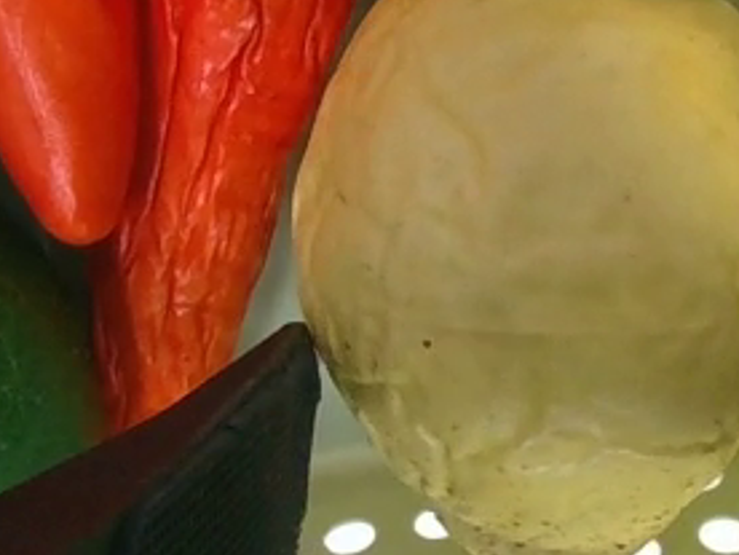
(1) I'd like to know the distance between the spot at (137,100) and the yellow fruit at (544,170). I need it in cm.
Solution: 6.0cm
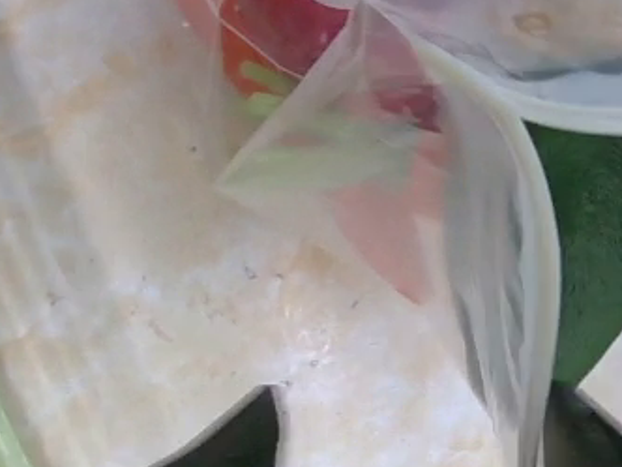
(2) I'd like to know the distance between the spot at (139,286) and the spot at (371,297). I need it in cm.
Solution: 9.3cm
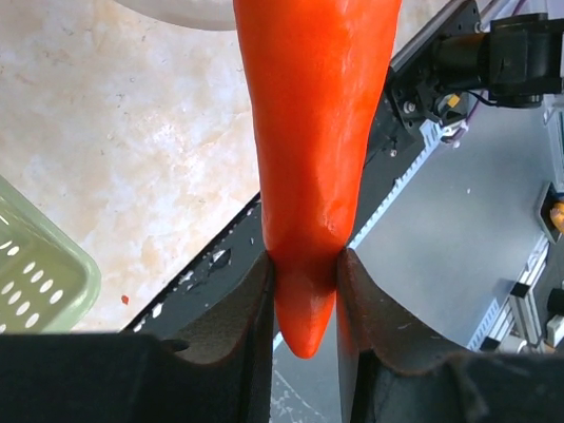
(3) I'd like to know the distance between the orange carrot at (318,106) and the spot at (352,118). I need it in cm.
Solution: 1.0cm
